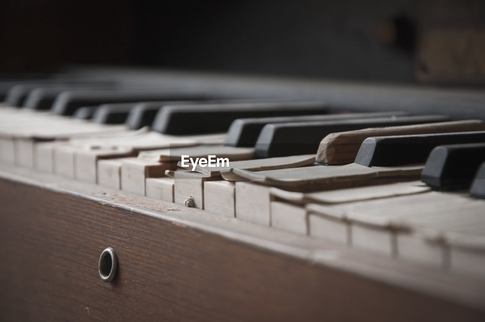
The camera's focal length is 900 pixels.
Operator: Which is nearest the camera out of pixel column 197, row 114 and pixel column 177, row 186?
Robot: Pixel column 177, row 186, I think.
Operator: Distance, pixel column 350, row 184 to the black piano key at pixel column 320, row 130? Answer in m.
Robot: About 0.073 m, straight-line.
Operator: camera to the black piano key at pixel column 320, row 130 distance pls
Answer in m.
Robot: The black piano key at pixel column 320, row 130 sits about 0.345 m away.
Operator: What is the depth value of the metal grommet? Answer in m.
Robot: Approximately 0.314 m.
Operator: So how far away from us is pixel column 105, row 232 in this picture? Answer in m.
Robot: Somewhere near 0.309 m.
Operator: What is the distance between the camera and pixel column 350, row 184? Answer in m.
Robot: Maybe 0.275 m.
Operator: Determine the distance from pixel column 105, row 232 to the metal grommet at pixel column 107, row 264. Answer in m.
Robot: Straight line: 0.012 m.
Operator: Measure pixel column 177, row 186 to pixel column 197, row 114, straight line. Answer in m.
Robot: My estimate is 0.109 m.
